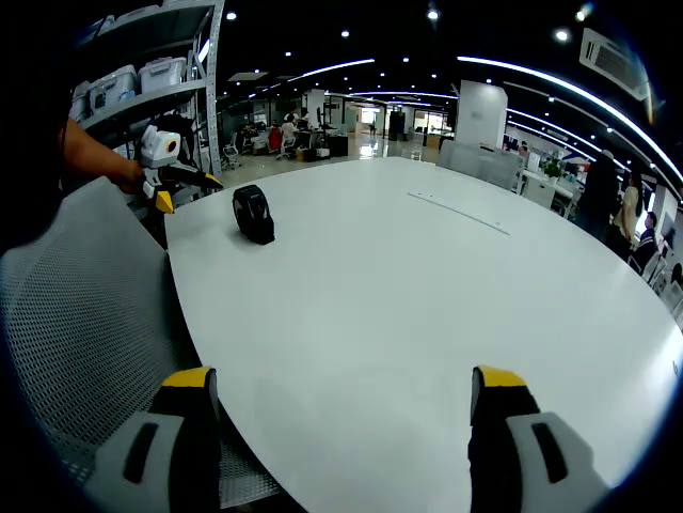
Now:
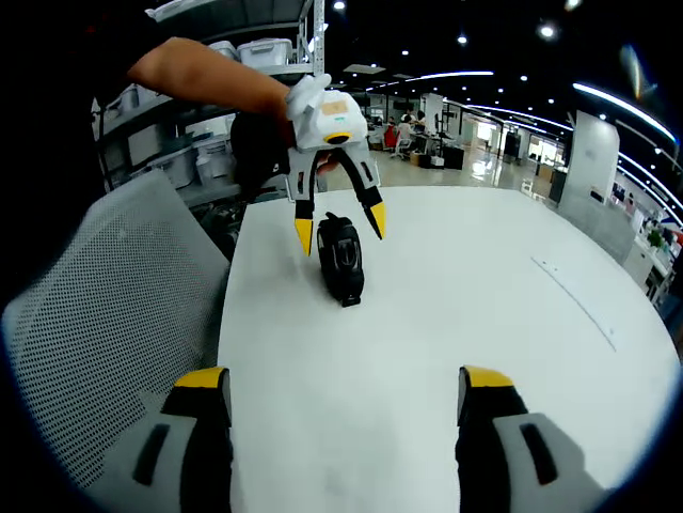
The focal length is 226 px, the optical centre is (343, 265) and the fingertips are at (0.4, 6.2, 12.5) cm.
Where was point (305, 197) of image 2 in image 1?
[216, 180]
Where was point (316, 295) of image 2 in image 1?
[239, 244]
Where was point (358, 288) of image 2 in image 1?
[270, 228]
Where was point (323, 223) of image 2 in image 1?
[237, 192]
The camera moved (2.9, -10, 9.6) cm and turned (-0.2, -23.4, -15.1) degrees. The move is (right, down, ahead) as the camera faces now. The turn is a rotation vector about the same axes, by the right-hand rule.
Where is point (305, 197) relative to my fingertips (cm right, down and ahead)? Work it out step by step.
Match in image 1: (216, 180)
Lens distortion: too large to triangulate
Estimated depth: about 26.1 cm
Right of the camera: about -4.6 cm
Down from the camera: about -8.2 cm
Offset = (right, down, depth) - fingertips = (-4.6, -8.2, 26.1) - (0.4, 6.2, 12.5) = (-5.0, -14.4, 13.6) cm
Between the fingers? no
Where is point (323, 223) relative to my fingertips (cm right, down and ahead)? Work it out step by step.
Match in image 1: (237, 192)
Lens distortion: too large to triangulate
Estimated depth: about 28.6 cm
Right of the camera = (x - centre x) * depth / focal length = (323 - 343) * 28.6 / 226 = -2.5 cm
Down from the camera = (y - centre y) * depth / focal length = (223 - 265) * 28.6 / 226 = -5.3 cm
Offset = (right, down, depth) - fingertips = (-2.5, -5.3, 28.6) - (0.4, 6.2, 12.5) = (-2.9, -11.5, 16.1) cm
Between the fingers? no
